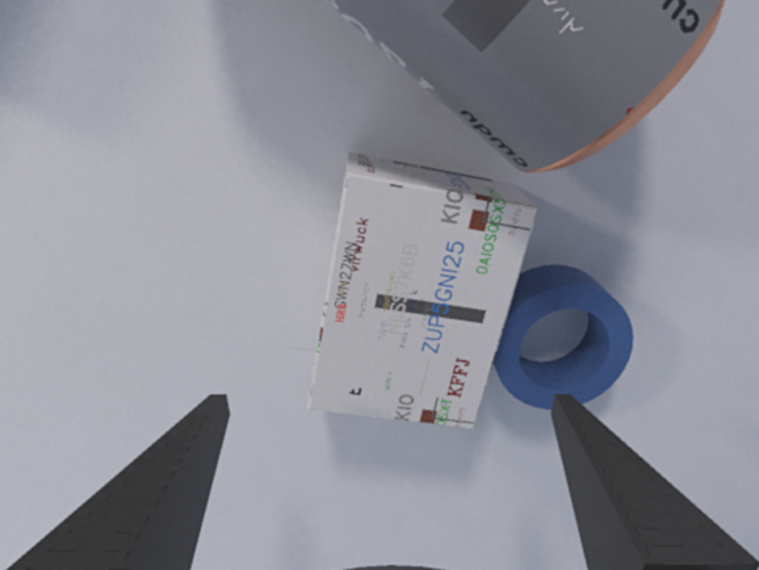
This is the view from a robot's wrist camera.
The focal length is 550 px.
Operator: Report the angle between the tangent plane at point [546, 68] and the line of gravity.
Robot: 65°
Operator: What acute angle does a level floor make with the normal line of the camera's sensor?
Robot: 67°
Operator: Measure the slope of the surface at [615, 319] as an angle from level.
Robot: 0°
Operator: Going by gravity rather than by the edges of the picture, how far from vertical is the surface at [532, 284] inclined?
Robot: 0°
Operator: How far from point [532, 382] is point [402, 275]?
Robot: 0.07 meters
